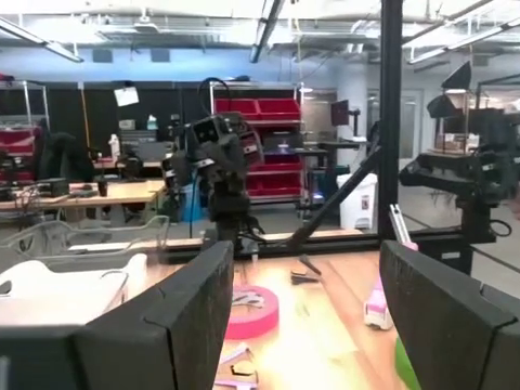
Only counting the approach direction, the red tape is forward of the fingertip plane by 30 cm.
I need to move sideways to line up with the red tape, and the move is 5 cm to the left.
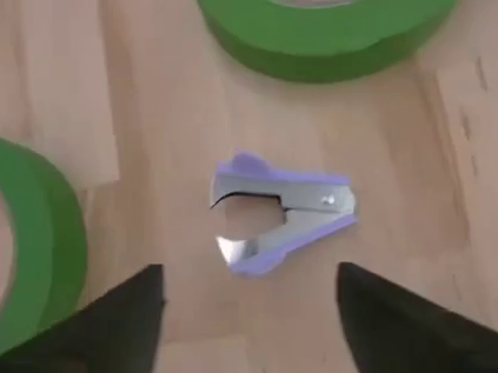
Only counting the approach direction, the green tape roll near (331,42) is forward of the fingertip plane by 6 cm.
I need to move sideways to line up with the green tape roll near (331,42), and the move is 3 cm to the right.
